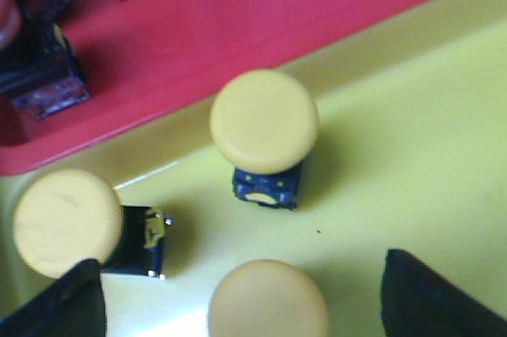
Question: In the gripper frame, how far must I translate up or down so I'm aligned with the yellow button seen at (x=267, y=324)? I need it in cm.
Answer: Down 3.0 cm

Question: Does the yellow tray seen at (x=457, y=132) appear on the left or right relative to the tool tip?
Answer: Right

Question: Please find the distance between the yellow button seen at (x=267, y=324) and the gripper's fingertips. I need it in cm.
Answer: 3.9 cm

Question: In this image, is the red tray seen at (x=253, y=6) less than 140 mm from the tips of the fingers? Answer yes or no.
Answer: No

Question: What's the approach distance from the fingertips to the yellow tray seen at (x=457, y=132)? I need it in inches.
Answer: 5.1 in

